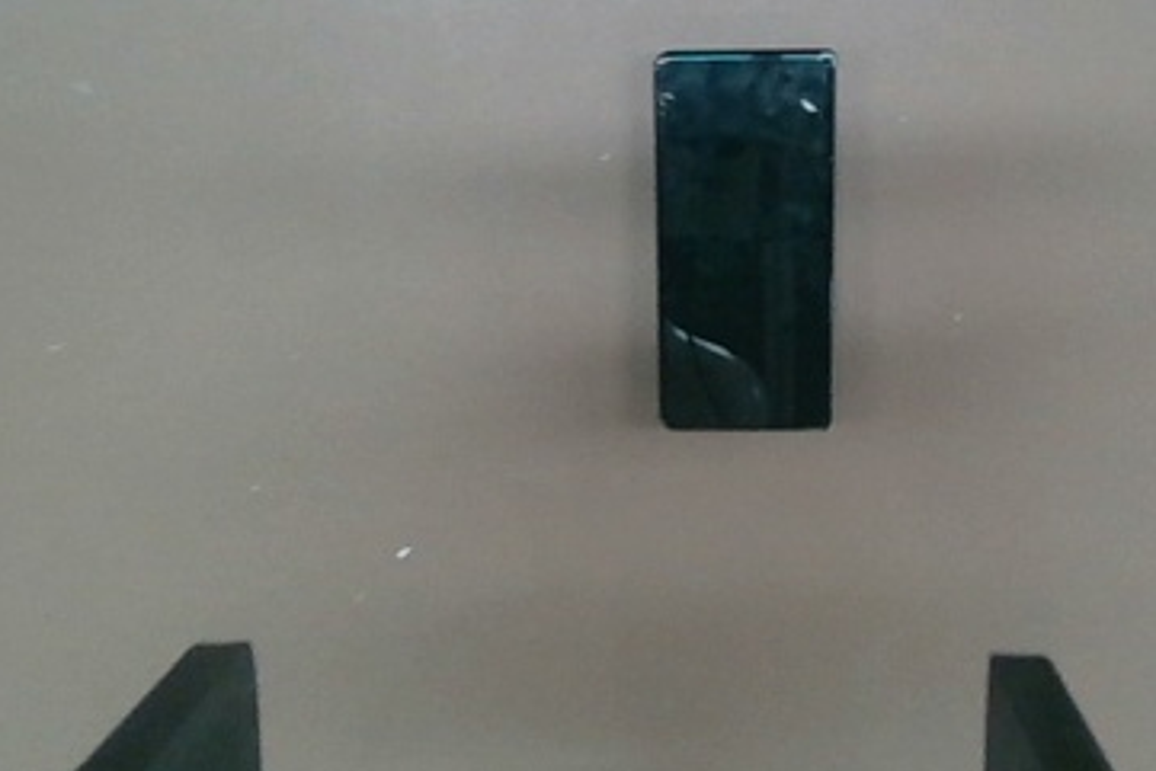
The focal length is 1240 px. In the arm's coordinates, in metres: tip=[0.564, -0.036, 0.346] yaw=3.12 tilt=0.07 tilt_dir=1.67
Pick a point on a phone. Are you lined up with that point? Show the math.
Phone: pixel (747, 244)
Going straight down, the gripper lands at: (674, 225)
Offset right in the image ≈ 0.030 m
Offset up in the image ≈ -0.008 m
Image right, in the arm's axes = (cos(yaw), sin(yaw)) = (cos(3.12), sin(3.12)) = (-1.000, 0.022)
Image up, in the arm's axes = (-sin(yaw), cos(yaw)) = (-0.022, -1.000)
Move = offset right · image right + offset up · image up = 0.030 · (-1.000, 0.022) + (-0.008) · (-0.022, -1.000) = (-0.030, 0.009) m
New position = tip + move = (0.564, -0.036) + (-0.030, 0.009) = (0.534, -0.027) m
Length of the move = √((-0.030)² + 0.009²) = 0.031 m
Lined up (within 0.02 m)? 0.031 ≥ 0.02, so no
